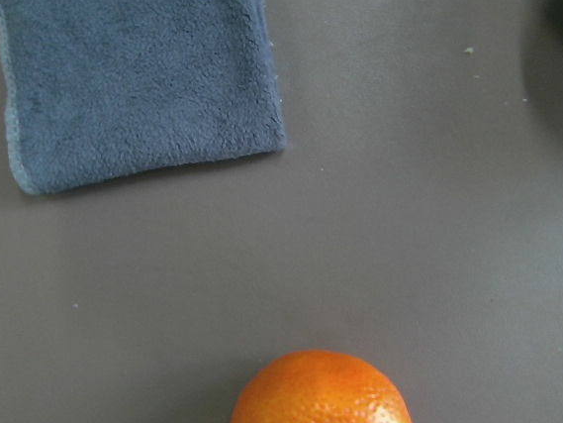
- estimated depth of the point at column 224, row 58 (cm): 21.4
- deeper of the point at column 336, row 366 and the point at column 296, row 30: point at column 296, row 30
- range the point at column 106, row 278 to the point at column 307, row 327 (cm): 9.6
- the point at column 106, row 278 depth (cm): 21.2
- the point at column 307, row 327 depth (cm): 20.9
